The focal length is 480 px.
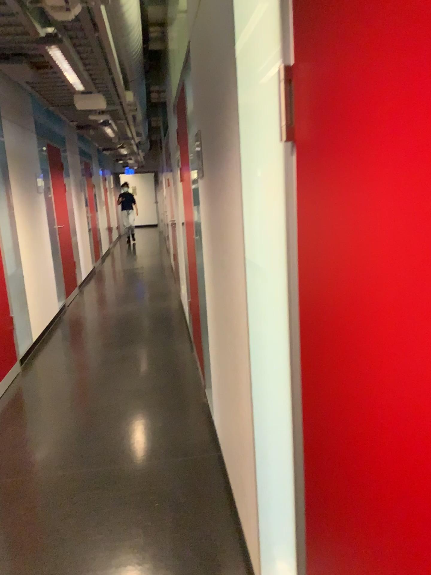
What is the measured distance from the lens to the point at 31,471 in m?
2.53

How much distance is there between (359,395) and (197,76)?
2195 millimetres

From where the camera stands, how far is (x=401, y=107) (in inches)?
18.3

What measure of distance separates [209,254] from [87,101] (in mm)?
2857

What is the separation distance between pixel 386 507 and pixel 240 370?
1205 mm

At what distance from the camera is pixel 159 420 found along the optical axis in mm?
3049

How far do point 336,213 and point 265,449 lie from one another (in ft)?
2.96

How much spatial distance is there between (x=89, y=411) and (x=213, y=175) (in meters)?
2.11

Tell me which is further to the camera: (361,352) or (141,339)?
(141,339)

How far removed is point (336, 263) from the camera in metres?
0.66

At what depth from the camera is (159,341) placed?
460 cm

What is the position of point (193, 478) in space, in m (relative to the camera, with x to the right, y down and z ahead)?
(-0.11, 1.00, 2.41)

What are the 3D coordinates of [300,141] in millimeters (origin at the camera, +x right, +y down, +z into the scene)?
(140, -227, 775)

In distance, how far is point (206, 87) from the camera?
87.5 inches

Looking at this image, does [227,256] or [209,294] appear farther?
[209,294]

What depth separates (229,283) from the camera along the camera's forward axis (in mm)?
1777

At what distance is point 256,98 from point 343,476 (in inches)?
31.5

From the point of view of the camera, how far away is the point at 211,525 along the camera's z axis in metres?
2.06

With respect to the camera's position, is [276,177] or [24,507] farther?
[24,507]

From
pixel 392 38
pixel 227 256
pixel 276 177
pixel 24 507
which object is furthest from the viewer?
pixel 24 507

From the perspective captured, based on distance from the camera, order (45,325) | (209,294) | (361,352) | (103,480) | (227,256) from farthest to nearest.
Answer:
(45,325), (103,480), (209,294), (227,256), (361,352)

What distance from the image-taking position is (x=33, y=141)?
15.8 feet

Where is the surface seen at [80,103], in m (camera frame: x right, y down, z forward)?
(-1.19, -1.59, 4.26)
